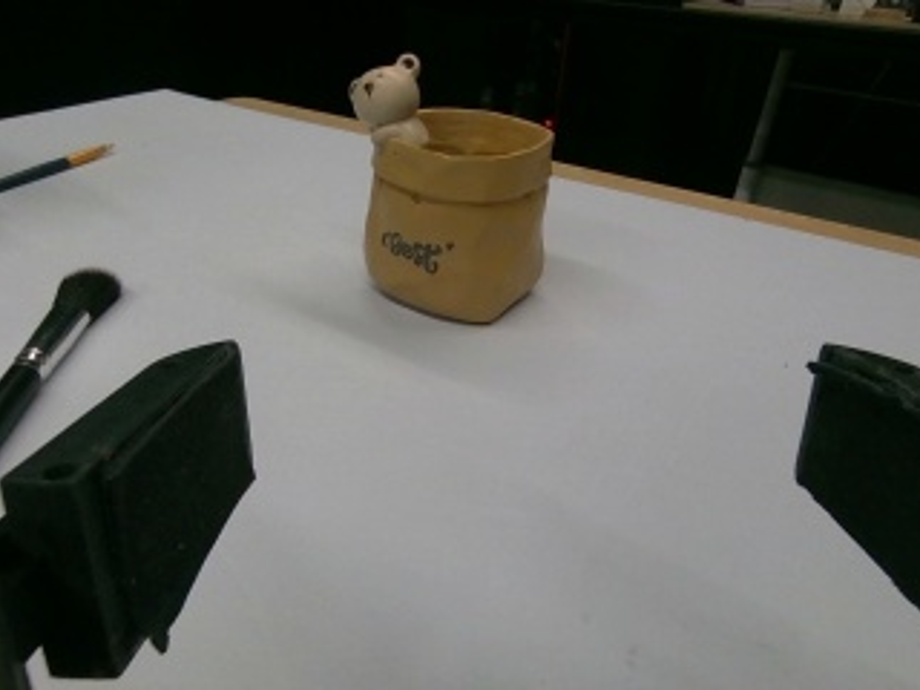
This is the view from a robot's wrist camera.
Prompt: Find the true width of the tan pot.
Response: 75 mm

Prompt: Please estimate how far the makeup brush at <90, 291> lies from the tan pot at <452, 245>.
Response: 163 mm

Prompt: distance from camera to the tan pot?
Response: 263 mm

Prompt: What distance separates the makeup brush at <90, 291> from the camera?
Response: 276 mm

